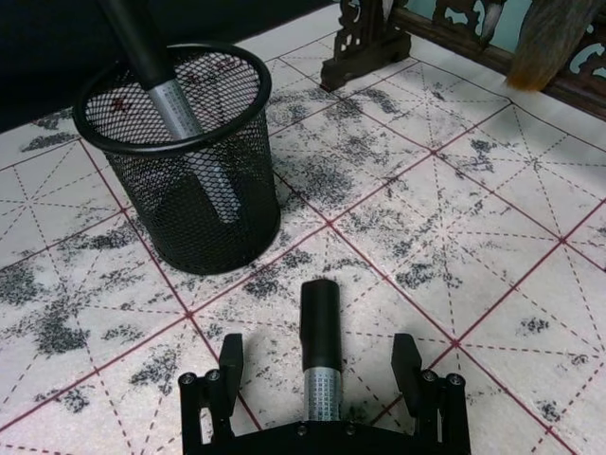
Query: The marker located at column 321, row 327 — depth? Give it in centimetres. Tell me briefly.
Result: Looking through the camera, the marker located at column 321, row 327 is about 17.9 cm away.
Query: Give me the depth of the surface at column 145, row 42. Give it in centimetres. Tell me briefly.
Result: The camera is separated from the surface at column 145, row 42 by 16.7 cm.
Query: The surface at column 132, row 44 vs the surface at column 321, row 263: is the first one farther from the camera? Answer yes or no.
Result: No.
